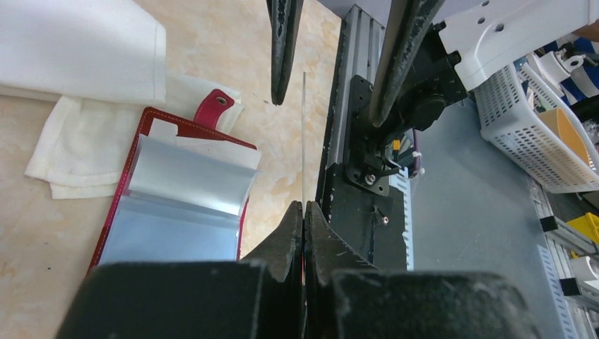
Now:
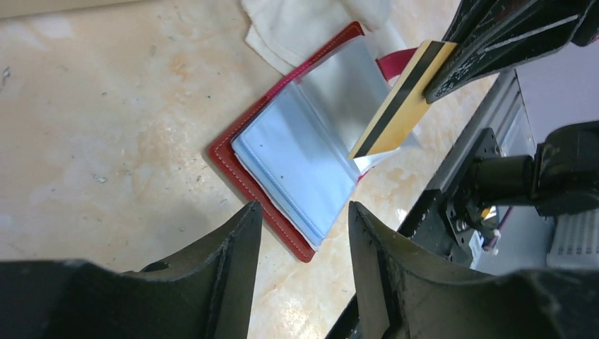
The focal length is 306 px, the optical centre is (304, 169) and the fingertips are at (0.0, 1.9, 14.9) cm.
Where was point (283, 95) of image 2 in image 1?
[118, 215]
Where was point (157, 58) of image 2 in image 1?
out of view
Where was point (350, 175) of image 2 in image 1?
[227, 226]
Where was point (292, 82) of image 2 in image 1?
[122, 197]
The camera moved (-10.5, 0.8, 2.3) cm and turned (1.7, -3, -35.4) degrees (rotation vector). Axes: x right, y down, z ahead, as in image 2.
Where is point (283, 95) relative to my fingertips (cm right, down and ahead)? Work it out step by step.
Same point in image 1: (118, 215)
Lens distortion: small
Without the rotation = (118, 215) rotated by (-1.7, 3, 35.4) degrees = (143, 114)
Disparity in x = 143 - 283 = -140 px
Pixels from centre = 143 - 304 = -161 px
Depth = (focal length * move right - pixels from centre * move ahead) / disparity = (306 * (-10.5) - (-161) * 2.3) / (-140) = (-3213 - (-370.3)) / (-140) = -2842.7 / (-140) = 20.3 cm
Right of the camera = (x - centre x) * depth / focal length = (283 - 304) * 20.3 / 306 = -1.4 cm
Down from the camera = (y - centre y) * depth / focal length = (95 - 169) * 20.3 / 306 = -4.9 cm
From the fingertips = (right, down, depth) - fingertips = (-1.4, -4.9, 20.3) - (0.0, 1.9, 14.9) = (-1.4, -6.8, 5.4) cm
Between the fingers? no
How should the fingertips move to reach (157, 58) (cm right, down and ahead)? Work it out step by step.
Same point in image 1: out of view, so can't triangulate
Depth: about 16.1 cm
Right of the camera = (x - centre x) * depth / focal length = (157 - 304) * 16.1 / 306 = -7.7 cm
Down from the camera = (y - centre y) * depth / focal length = (58 - 169) * 16.1 / 306 = -5.8 cm
From the fingertips = (right, down, depth) - fingertips = (-7.7, -5.8, 16.1) - (0.0, 1.9, 14.9) = (-7.7, -7.7, 1.2) cm
Between the fingers? no
